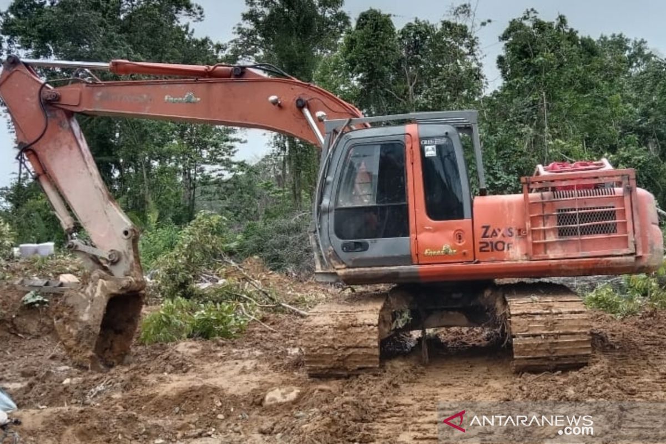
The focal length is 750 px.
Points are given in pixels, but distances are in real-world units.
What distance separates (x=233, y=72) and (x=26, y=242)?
1453 centimetres

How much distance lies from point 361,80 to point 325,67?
170cm

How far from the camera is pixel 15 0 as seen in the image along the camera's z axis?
76.6 ft

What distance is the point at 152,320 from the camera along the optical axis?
30.8 feet

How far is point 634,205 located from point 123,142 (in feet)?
66.1

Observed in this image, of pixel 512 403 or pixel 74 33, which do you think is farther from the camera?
pixel 74 33

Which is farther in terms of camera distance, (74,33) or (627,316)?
(74,33)

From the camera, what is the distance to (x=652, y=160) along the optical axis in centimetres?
2214

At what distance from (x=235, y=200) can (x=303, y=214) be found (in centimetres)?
780

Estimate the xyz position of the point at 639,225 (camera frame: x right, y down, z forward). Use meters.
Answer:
(2.68, 0.03, 6.55)

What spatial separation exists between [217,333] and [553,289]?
4391mm

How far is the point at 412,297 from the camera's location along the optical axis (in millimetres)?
7605

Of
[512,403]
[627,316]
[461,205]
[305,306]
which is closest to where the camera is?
[512,403]

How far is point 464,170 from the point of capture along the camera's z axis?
270 inches

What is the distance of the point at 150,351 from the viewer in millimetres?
8703

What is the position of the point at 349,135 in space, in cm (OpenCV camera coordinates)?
(16, -82, 709)

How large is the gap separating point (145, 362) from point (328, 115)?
3.30 metres

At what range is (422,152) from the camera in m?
6.90

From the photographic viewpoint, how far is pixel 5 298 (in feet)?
32.4

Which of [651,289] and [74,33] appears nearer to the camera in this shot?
[651,289]

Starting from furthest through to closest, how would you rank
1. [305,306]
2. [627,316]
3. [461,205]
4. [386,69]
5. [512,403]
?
[386,69] → [305,306] → [627,316] → [461,205] → [512,403]

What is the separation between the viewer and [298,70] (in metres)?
24.0

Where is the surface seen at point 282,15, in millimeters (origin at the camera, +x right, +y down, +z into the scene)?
(-1605, -6589, 23984)
